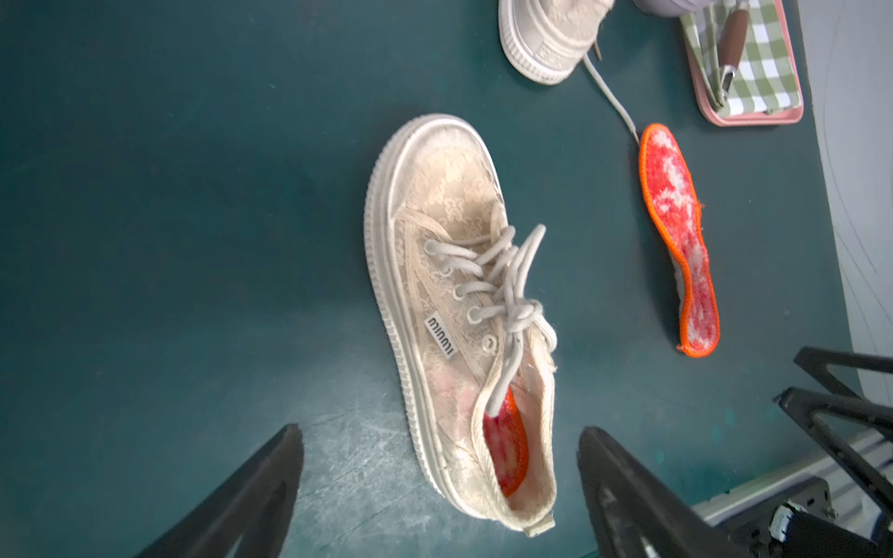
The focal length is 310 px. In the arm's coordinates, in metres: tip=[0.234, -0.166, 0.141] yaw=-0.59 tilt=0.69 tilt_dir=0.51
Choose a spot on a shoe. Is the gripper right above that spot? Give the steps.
Shoe: pixel (449, 300)
Spot straight below the gripper: (377, 377)
Offset right in the picture ≈ 0.028 m
Offset up in the picture ≈ 0.046 m
Picture right, in the arm's axes = (cos(yaw), sin(yaw)) = (cos(-0.59), sin(-0.59)) = (0.831, -0.556)
Picture up, in the arm's axes = (-sin(yaw), cos(yaw)) = (0.556, 0.831)
Move = offset right × picture right + offset up × picture up = 0.028 × (0.831, -0.556) + 0.046 × (0.556, 0.831) = (0.049, 0.023) m
Target = tip + move = (0.234, -0.166) + (0.049, 0.023) = (0.283, -0.143) m
Length of the move = √(0.049² + 0.023²) = 0.054 m
Lined up (within 0.02 m)? 0.054 ≥ 0.02, so no
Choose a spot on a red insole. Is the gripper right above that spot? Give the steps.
Red insole: pixel (504, 451)
Spot straight below the gripper: (377, 377)
Offset right in the picture ≈ 0.068 m
Offset up in the picture ≈ -0.037 m
Picture right, in the arm's axes = (cos(yaw), sin(yaw)) = (cos(-0.59), sin(-0.59)) = (0.831, -0.556)
Picture up, in the arm's axes = (-sin(yaw), cos(yaw)) = (0.556, 0.831)
Move = offset right × picture right + offset up × picture up = 0.068 × (0.831, -0.556) + (-0.037) × (0.556, 0.831) = (0.036, -0.069) m
Target = tip + move = (0.234, -0.166) + (0.036, -0.069) = (0.270, -0.235) m
Length of the move = √(0.036² + (-0.069)²) = 0.078 m
Lined up (within 0.02 m)? 0.078 ≥ 0.02, so no
